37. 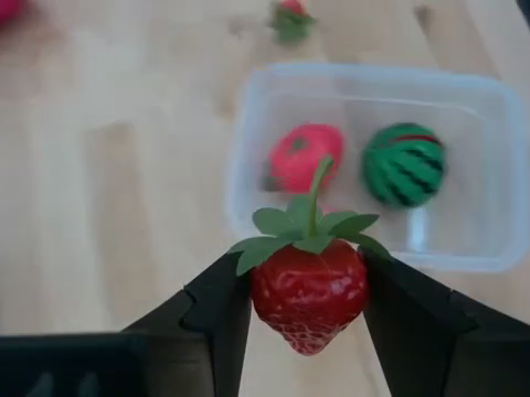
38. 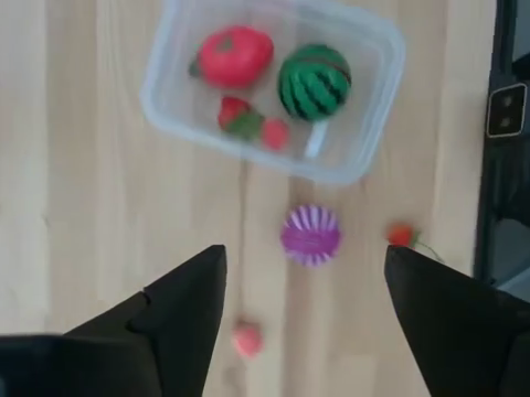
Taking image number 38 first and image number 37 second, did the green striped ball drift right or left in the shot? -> right
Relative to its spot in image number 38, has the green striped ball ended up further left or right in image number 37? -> right
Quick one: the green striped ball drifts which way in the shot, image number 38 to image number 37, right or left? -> right
